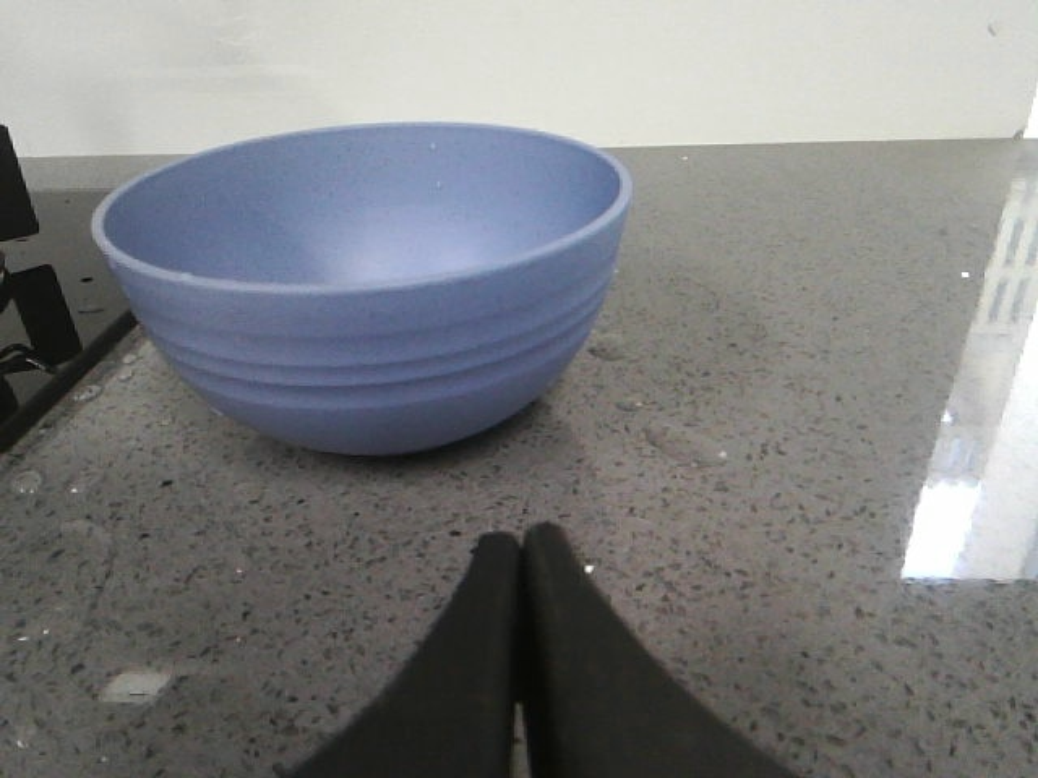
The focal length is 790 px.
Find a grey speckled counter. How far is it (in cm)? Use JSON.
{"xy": [779, 373], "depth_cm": 27.5}
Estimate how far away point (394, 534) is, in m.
0.21
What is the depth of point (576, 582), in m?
0.10
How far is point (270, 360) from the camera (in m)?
0.18
